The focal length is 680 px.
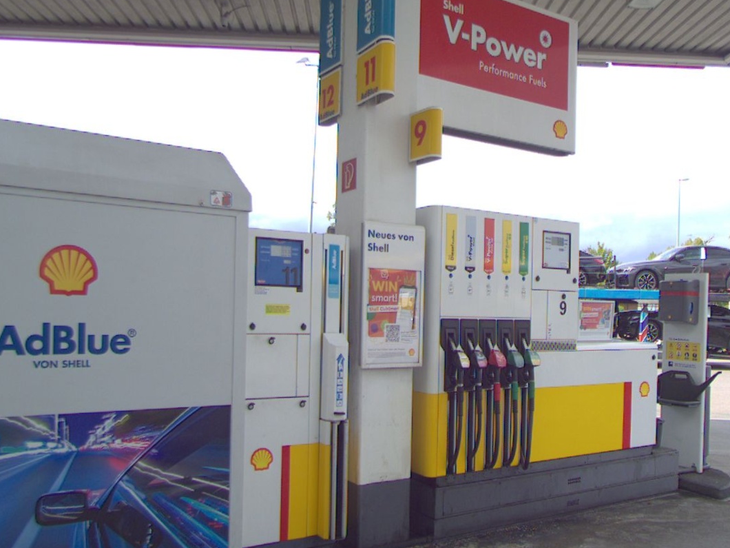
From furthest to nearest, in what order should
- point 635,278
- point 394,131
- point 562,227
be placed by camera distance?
1. point 635,278
2. point 562,227
3. point 394,131

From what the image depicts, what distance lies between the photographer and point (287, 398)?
3.88 metres

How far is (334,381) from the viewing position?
3.95 metres

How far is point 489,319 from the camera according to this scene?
4602mm

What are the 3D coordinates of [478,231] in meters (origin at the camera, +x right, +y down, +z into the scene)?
(0.78, -0.28, 4.63)

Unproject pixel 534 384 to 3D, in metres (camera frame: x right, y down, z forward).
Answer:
(1.24, 0.77, 4.87)

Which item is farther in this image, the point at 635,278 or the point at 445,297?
the point at 635,278

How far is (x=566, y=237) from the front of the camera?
200 inches

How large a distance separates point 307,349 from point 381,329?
19.6 inches

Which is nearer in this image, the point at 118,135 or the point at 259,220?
the point at 118,135

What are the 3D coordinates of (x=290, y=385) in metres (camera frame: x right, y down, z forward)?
(-0.43, 0.62, 3.93)

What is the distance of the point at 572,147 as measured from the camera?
208 inches

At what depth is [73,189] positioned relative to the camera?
322 centimetres

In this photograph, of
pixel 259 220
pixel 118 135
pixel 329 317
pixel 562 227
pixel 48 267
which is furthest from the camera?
pixel 562 227

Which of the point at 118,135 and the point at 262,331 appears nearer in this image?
the point at 118,135

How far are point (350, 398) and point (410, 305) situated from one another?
0.69m

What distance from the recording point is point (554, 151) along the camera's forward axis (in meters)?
5.28

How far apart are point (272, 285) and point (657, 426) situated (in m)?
4.25

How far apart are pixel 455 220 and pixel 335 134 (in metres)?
0.96

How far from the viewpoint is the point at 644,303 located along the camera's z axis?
614cm

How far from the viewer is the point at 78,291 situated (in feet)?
10.6

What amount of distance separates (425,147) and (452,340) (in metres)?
1.24

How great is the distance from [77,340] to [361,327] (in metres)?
1.62
